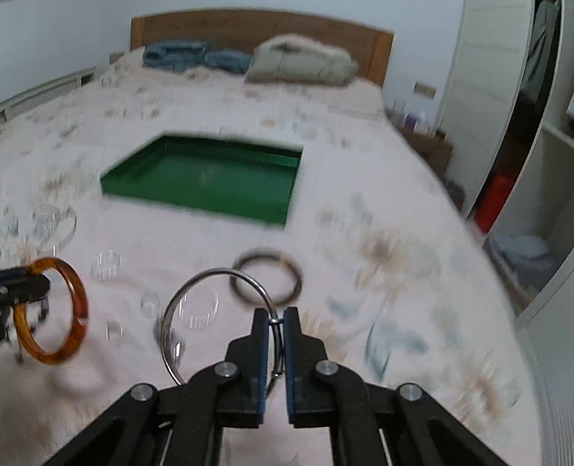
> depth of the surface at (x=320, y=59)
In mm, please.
1156
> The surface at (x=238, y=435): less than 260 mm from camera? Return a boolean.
true
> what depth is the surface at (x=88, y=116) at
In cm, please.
69.8
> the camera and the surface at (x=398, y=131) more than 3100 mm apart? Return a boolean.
false
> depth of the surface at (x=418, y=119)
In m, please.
1.416
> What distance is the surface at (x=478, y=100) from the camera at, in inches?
44.6
